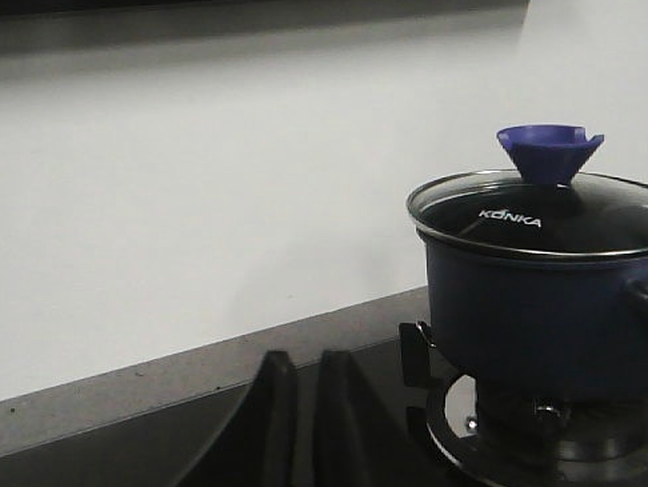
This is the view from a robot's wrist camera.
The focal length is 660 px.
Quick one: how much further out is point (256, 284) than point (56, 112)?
0.115 metres
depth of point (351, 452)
0.082 metres
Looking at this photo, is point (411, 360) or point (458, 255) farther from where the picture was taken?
point (411, 360)
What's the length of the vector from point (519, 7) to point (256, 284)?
0.383 metres
